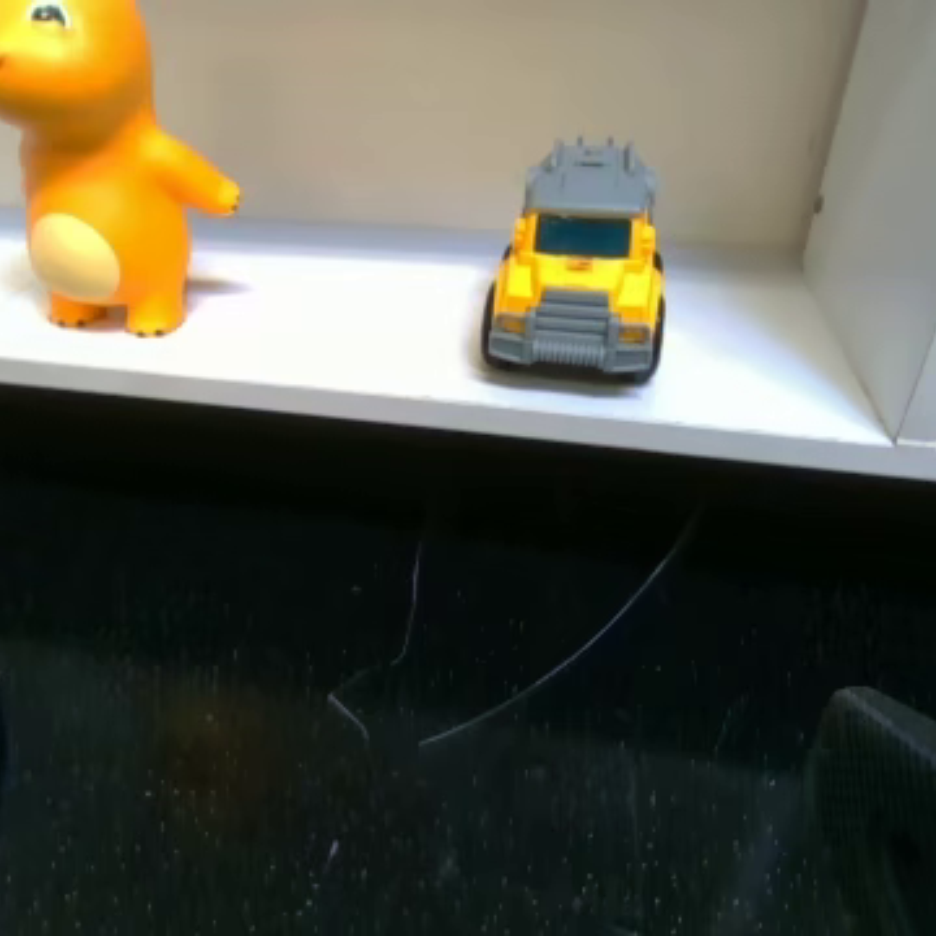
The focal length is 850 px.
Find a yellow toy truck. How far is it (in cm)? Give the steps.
Position in the image: (578, 308)
Opposite edges: (507, 250), (662, 265)
Size in pixels = √((662 - 507)² + (265 - 250)²) = 156 px
Physical size ≈ 5.3 cm
Distance from the camera = focal length · physical size / size in pixels = 850 · 5.3 / 156 = 28.9 cm
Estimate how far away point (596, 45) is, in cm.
40.0
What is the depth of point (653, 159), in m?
0.422
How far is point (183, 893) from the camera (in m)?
0.243
